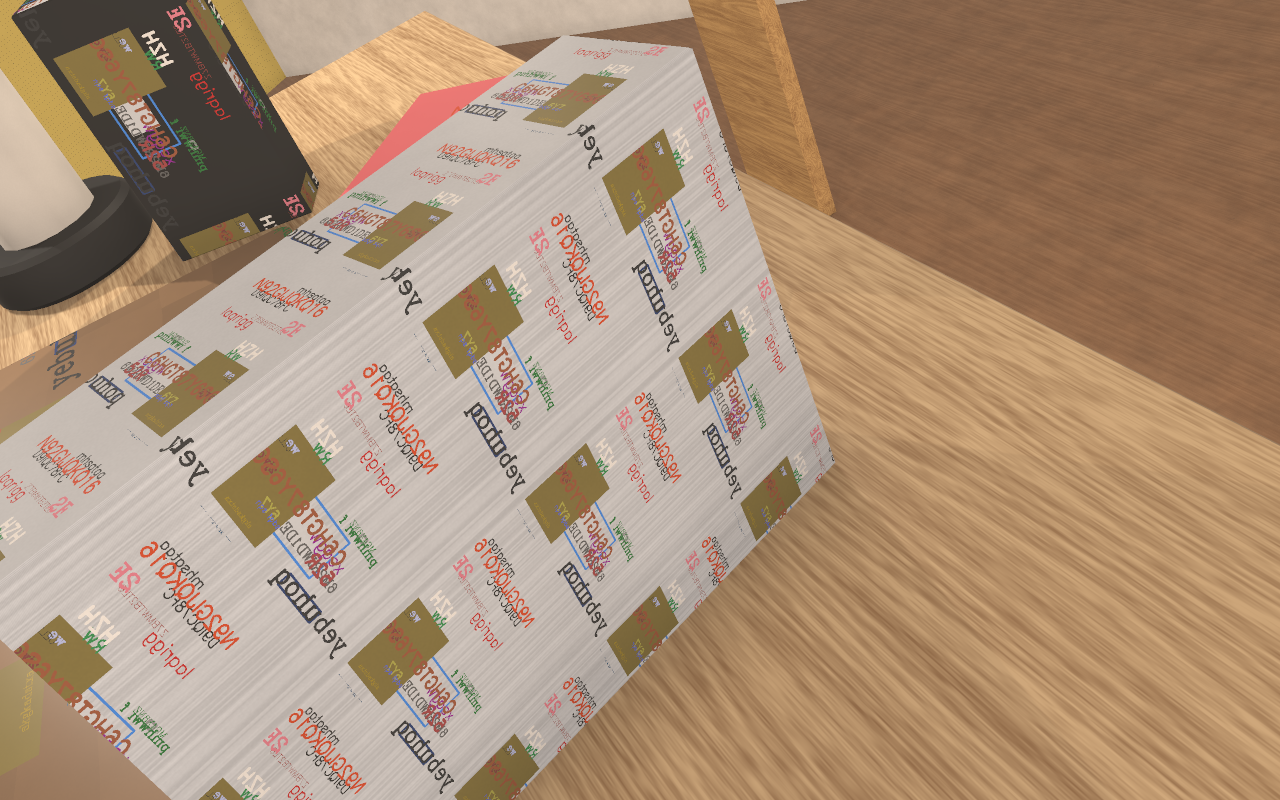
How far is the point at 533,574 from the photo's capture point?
34.9 centimetres

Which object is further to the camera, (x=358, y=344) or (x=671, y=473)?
(x=671, y=473)

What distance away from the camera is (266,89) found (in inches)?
150.47

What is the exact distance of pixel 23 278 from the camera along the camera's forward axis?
0.778 m

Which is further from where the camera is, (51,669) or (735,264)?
(735,264)

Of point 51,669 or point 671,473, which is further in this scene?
point 671,473

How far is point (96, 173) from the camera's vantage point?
131.37 inches

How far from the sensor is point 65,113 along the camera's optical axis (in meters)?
3.253

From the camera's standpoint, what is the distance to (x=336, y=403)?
0.290 meters

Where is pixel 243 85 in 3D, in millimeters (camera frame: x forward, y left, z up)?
(720, 237, 188)

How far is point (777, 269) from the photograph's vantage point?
53.6 centimetres

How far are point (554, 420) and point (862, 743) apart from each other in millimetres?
127

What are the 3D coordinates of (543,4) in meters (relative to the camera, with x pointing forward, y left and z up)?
(3.259, 0.261, 1.070)

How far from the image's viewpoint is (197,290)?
73.3 cm

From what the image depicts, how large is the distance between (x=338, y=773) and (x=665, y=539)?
4.75 inches

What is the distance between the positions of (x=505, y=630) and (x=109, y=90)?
0.510 meters

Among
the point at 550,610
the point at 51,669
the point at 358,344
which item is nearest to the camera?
the point at 51,669

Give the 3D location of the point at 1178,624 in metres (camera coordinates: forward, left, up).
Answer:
(0.337, -0.150, -0.063)

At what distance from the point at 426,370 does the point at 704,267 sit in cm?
9.7

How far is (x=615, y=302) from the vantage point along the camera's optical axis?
340mm

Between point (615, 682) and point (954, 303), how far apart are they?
0.205 meters

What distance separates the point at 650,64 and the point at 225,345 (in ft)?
0.448

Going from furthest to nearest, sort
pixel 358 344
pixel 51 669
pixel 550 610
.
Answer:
pixel 550 610 → pixel 358 344 → pixel 51 669
